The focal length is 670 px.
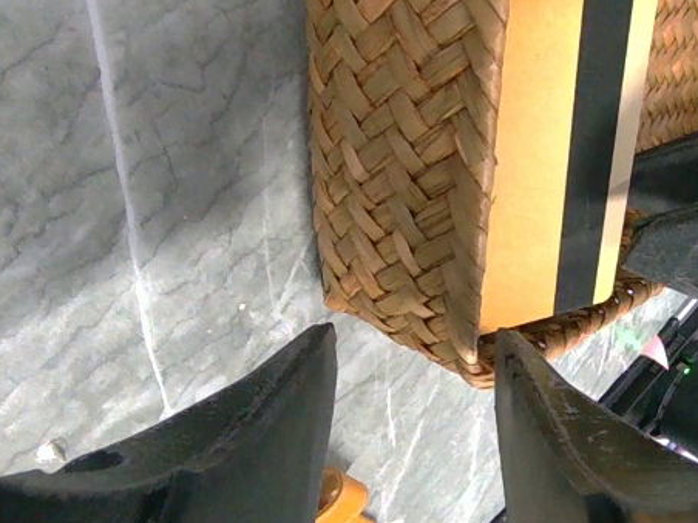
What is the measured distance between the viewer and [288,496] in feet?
0.323

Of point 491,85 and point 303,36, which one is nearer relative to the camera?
point 491,85

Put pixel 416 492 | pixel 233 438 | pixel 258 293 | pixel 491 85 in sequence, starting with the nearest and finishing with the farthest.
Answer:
1. pixel 233 438
2. pixel 491 85
3. pixel 258 293
4. pixel 416 492

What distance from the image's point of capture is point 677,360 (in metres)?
0.393

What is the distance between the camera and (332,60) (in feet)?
0.470

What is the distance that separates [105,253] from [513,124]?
0.093 meters

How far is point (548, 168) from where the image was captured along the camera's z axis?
0.481 feet

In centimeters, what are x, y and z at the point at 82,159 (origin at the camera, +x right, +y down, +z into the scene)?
(-5.3, -2.1, 14.3)

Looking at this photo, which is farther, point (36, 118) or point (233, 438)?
point (36, 118)

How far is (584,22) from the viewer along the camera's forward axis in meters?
0.132

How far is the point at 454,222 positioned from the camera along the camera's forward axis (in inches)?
5.31

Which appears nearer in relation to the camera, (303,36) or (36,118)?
(36,118)

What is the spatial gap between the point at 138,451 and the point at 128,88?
85 millimetres

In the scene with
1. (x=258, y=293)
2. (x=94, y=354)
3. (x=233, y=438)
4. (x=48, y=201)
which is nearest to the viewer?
(x=233, y=438)

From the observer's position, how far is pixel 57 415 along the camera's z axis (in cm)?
16.5

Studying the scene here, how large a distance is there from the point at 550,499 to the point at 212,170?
12.0cm

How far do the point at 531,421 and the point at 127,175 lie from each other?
102mm

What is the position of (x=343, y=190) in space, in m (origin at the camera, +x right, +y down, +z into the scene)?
(-0.001, -0.017, 0.158)

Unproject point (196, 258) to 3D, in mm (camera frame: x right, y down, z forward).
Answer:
(-36, -1, 169)

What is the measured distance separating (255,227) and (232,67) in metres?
0.041

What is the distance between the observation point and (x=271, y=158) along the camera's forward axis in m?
0.170

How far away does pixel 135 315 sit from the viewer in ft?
0.544

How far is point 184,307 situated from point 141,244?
0.022 meters
